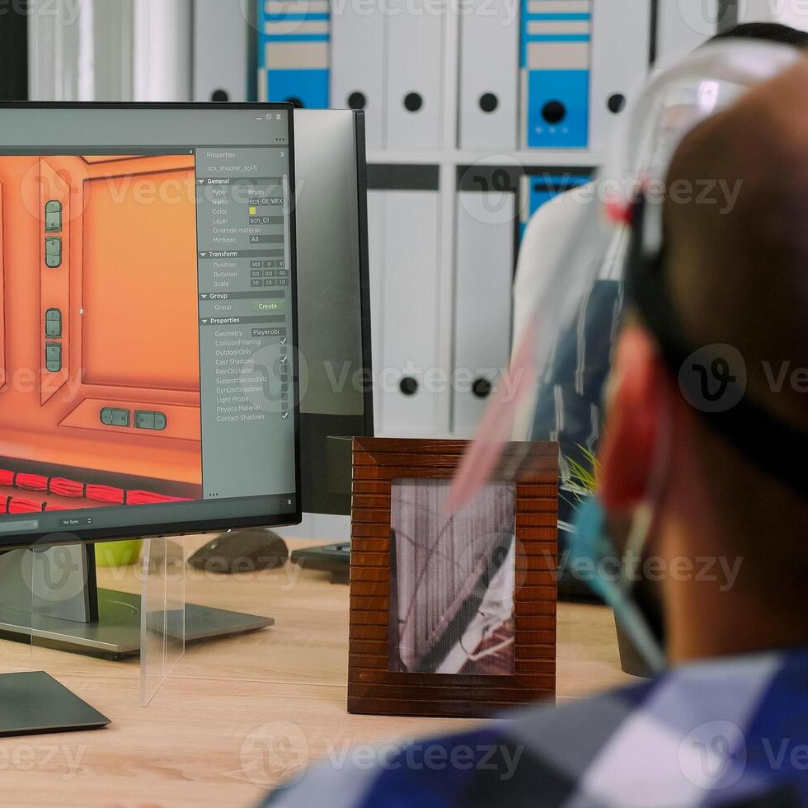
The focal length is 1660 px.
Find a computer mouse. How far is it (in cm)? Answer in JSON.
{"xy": [241, 553], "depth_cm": 162.9}
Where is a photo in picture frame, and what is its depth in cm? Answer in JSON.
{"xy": [452, 581], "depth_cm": 119.7}
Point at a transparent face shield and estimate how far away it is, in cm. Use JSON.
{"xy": [594, 312], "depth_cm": 81.1}
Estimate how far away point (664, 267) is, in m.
0.718
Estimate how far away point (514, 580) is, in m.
1.196
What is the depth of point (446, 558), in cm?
119.7
